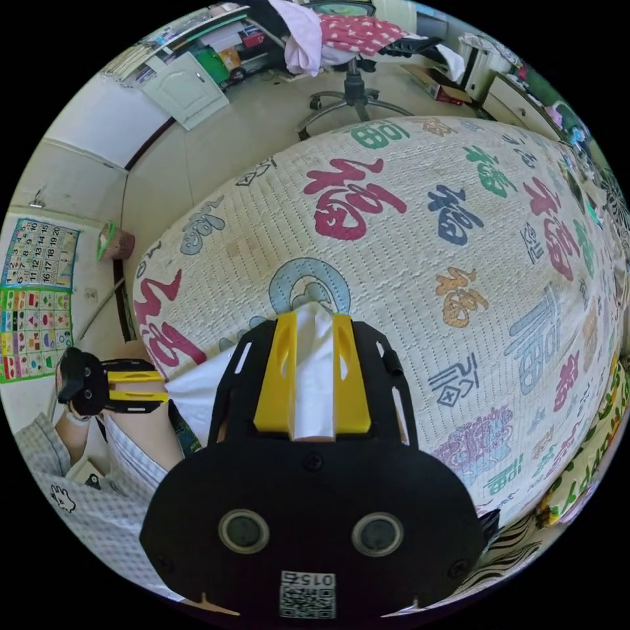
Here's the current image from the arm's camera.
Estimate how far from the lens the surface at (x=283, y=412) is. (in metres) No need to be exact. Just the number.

0.06

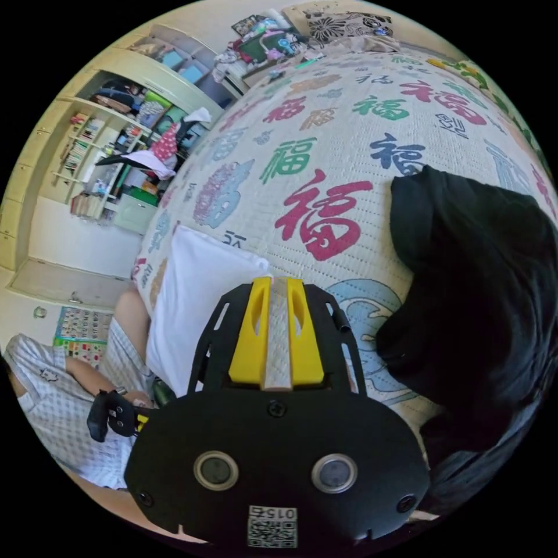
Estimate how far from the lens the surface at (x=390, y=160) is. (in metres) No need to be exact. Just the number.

0.13

